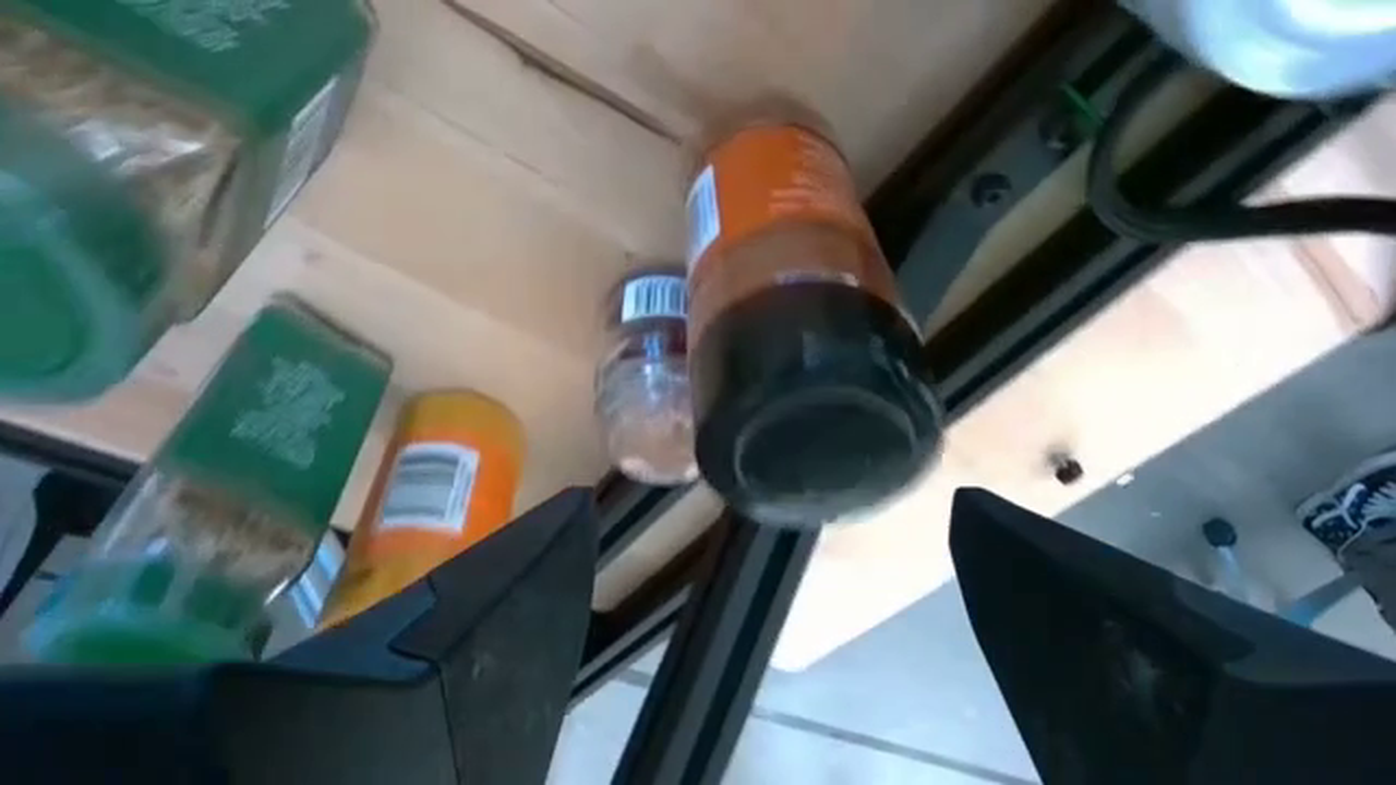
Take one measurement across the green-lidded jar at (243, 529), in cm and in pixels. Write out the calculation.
Real size ≈ 4.4 cm
Edge pixels: (152, 465), (301, 571)
Apparent size = √((301 − 152)² + (571 − 465)²) = 183 px
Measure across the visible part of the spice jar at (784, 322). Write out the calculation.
Real size ≈ 4.2 cm
Edge pixels: (690, 345), (898, 295)
Apparent size = √((898 − 690)² + (345 − 295)²) = 214 px
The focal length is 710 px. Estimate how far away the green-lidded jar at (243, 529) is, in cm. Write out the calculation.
Distance = focal length × real size / apparent size = 710 × 4.4 / 183 = 17.1 cm
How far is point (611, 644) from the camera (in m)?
0.34
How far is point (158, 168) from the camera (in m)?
0.10
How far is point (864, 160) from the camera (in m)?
0.20
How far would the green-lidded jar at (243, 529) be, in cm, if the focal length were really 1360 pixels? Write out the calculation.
Distance = focal length × real size / apparent size = 1360 × 4.4 / 183 = 32.7 cm
